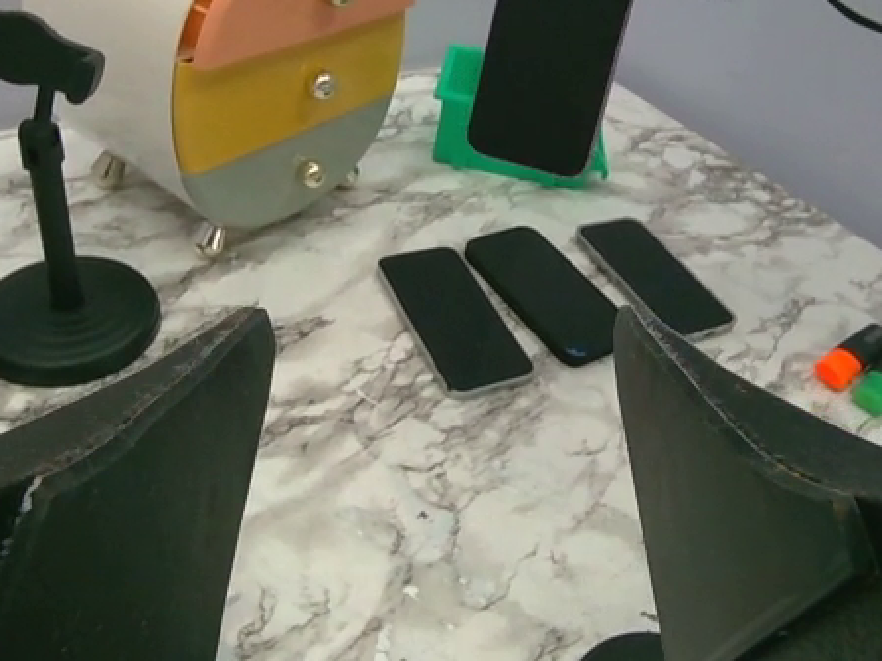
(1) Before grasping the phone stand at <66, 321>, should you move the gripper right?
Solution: Nope
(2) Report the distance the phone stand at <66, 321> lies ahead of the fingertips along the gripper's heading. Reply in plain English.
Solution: Ignoring sideways offset, the phone stand at <66, 321> is ahead of the fingertips along the approach axis by 18.8 cm.
